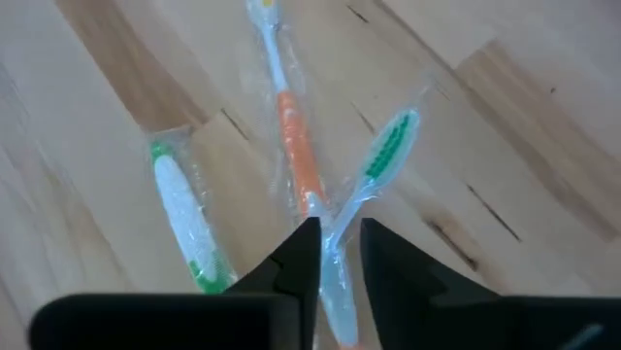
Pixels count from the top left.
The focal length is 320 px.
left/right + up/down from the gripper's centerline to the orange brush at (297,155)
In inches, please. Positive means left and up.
(0.7, 0.6)
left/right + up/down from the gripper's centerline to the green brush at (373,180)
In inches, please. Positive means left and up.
(-0.6, 0.2)
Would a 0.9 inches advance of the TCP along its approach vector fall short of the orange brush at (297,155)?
Yes.
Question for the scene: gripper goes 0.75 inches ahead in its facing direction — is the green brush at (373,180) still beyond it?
Yes.
